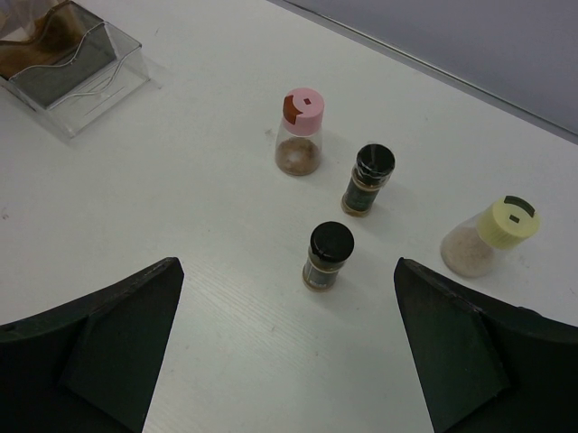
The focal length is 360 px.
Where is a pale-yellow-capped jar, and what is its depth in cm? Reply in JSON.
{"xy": [472, 248], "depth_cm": 38.5}
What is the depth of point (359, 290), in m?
0.41
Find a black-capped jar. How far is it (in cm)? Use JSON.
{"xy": [331, 243], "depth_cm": 32.5}
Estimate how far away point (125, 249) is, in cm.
42.3
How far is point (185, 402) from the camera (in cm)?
35.1
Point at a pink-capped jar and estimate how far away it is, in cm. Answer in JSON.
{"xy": [298, 149], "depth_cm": 43.9}
